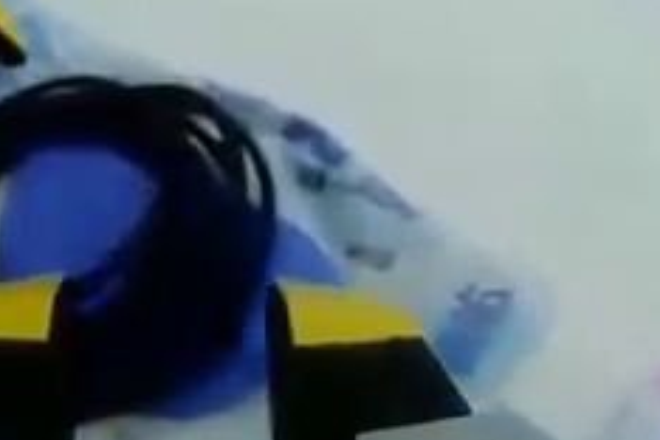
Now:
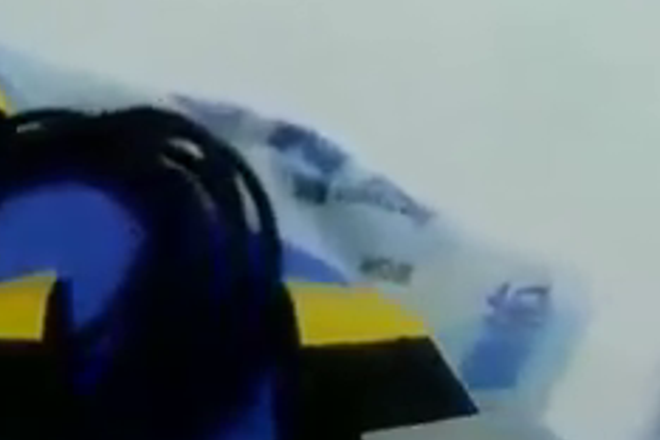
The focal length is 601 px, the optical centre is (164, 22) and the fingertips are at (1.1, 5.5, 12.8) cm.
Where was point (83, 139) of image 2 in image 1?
[115, 108]
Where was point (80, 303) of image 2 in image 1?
[89, 258]
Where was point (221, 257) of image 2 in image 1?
[223, 220]
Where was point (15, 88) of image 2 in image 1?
[58, 55]
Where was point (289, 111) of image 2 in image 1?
[303, 108]
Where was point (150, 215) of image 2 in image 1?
[163, 177]
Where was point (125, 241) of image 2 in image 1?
[138, 198]
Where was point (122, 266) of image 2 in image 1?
[133, 221]
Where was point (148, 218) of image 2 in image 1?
[161, 179]
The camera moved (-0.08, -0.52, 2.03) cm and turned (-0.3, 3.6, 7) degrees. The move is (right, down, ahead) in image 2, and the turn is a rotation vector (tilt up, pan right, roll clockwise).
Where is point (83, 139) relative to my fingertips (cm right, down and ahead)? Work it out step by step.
Same point in image 1: (115, 108)
Lens distortion: too large to triangulate
Estimated depth ≈ 17.0 cm
Right of the camera = (x − centre x) × depth ÷ focal length = (83 − 164) × 17.0 ÷ 601 = -2.3 cm
Down from the camera = (y − centre y) × depth ÷ focal length = (139 − 22) × 17.0 ÷ 601 = 3.3 cm
From the fingertips = (right, down, depth) − fingertips = (-2.3, 3.3, 17.0) − (1.1, 5.5, 12.8) = (-3.4, -2.2, 4.2) cm
Between the fingers? no
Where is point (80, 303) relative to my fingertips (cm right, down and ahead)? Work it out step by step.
Same point in image 1: (89, 258)
Lens distortion: too large to triangulate
Estimated depth ≈ 13.9 cm
Right of the camera ≈ -2.1 cm
Down from the camera ≈ 7.1 cm
From the fingertips = (right, down, depth) − fingertips = (-2.1, 7.1, 13.9) − (1.1, 5.5, 12.8) = (-3.2, 1.6, 1.1) cm
Between the fingers? maybe
